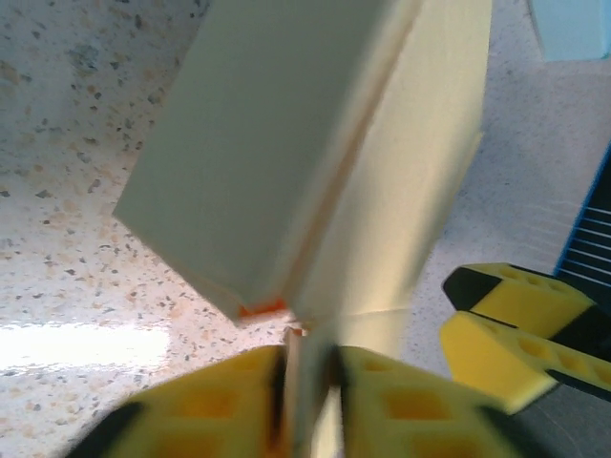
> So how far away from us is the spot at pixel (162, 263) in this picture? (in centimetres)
Looks like 14.0 cm.
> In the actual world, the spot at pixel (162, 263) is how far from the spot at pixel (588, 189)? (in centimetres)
Approximately 64.4 cm.
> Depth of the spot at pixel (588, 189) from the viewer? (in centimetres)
I'd estimate 55.9 cm.
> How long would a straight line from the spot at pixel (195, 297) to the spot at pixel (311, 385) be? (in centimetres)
I get 8.4 cm.
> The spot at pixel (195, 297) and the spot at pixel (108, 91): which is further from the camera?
The spot at pixel (195, 297) lies farther out.
